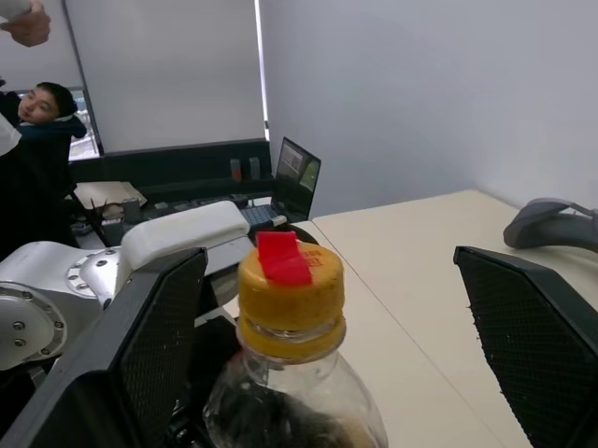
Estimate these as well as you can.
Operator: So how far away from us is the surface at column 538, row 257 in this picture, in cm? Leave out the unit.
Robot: 53.3
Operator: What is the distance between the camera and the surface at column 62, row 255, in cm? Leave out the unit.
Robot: 22.4
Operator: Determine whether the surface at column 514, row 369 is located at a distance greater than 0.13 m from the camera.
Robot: nope
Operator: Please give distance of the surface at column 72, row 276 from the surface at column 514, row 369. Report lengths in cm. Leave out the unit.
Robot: 21.8
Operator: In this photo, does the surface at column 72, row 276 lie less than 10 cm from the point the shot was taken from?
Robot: nope
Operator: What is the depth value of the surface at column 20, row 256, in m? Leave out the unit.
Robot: 0.216
